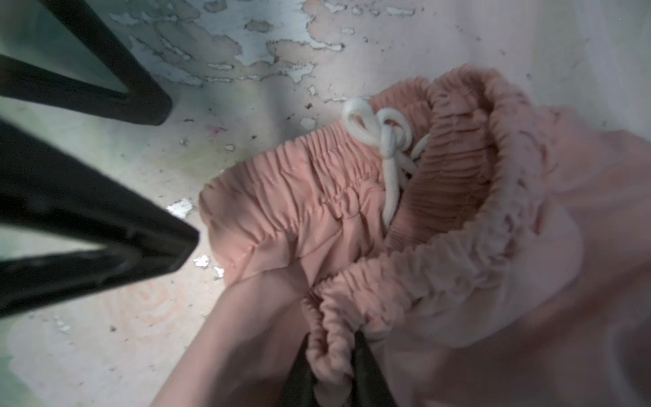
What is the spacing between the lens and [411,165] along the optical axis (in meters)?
0.111

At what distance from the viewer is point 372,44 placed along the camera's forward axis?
0.410 feet

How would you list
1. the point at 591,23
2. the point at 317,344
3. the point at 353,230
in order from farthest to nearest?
the point at 591,23, the point at 353,230, the point at 317,344

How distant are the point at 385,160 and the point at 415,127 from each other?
2.4cm

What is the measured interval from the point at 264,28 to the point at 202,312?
5.58 inches

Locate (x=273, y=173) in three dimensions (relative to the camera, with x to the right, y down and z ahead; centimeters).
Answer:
(-2.6, -1.6, 10.4)

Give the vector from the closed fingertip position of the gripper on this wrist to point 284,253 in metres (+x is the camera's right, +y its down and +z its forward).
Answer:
(-0.019, -0.033, 0.007)

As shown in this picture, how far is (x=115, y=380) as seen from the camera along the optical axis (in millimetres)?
119

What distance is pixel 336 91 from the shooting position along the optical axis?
124 mm

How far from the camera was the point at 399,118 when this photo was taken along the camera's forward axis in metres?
0.108

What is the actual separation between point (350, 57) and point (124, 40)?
108mm

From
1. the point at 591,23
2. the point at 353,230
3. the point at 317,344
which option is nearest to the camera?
the point at 317,344

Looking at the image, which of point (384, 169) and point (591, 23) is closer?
point (384, 169)

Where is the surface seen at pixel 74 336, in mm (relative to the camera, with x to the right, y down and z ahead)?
(-128, 58, 114)

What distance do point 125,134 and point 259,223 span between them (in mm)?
78

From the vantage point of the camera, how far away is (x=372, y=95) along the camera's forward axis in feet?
0.417

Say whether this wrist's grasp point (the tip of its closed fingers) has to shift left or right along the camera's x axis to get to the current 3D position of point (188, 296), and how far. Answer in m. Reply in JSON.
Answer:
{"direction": "left", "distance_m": 0.074}

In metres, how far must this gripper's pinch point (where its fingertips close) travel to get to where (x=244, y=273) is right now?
0.044

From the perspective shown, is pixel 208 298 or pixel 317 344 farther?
pixel 208 298

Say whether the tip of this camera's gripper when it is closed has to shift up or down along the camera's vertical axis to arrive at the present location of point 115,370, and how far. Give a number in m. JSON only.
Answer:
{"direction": "down", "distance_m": 0.027}

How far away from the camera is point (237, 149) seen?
0.119 m

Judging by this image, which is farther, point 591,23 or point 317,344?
point 591,23

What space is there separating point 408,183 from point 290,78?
3.11 inches

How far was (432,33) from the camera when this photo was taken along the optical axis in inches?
5.11

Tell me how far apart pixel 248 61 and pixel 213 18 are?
0.024 metres

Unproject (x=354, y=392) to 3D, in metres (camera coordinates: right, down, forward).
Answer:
(0.007, 0.048, 0.065)

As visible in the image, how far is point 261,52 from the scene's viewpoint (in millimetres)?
117
